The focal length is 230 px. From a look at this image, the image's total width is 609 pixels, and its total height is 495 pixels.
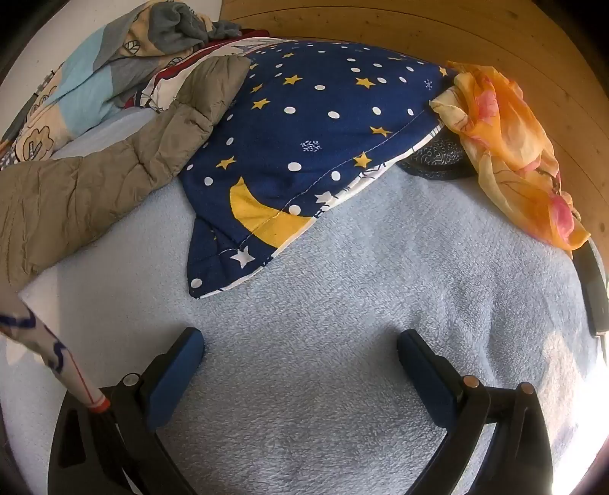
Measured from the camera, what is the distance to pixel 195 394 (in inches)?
3.77

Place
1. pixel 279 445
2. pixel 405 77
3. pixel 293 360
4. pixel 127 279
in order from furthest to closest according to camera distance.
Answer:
1. pixel 405 77
2. pixel 127 279
3. pixel 293 360
4. pixel 279 445

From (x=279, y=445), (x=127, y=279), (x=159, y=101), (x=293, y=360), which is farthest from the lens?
(x=159, y=101)

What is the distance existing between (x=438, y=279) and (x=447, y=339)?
0.042m

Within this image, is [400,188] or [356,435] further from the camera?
[400,188]

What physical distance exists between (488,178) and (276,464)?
24.6 cm

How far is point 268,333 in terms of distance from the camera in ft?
0.387

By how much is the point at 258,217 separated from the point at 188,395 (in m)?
0.119

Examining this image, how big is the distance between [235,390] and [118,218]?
17.0 centimetres

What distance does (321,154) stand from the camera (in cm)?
15.8

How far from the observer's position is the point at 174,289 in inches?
5.24

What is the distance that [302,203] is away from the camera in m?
0.158

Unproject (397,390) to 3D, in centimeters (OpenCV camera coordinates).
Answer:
(5.0, 6.5, 10.0)

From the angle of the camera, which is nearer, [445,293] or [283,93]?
[445,293]

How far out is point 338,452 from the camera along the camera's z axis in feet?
0.270

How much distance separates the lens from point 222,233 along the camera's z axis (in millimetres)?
155

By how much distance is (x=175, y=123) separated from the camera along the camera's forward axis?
175 millimetres

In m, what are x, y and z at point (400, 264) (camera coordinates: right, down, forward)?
(0.065, 0.001, 0.144)

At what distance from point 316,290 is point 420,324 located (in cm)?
6.5

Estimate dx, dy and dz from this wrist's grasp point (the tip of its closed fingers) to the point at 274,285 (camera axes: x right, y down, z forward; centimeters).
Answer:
(-1.6, -2.4, 0.6)

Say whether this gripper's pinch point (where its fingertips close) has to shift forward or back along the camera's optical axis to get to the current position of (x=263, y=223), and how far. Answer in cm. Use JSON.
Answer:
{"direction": "forward", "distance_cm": 2.5}

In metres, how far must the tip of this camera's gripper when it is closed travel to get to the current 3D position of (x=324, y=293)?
0.023

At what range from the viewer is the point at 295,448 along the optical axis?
0.083 m

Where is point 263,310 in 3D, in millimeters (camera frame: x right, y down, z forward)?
(-20, 26, 126)

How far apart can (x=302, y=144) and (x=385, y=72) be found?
0.420 feet

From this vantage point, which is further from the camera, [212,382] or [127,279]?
[127,279]

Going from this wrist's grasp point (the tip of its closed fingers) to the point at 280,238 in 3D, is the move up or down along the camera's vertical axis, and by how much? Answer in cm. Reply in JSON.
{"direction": "up", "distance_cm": 5.2}
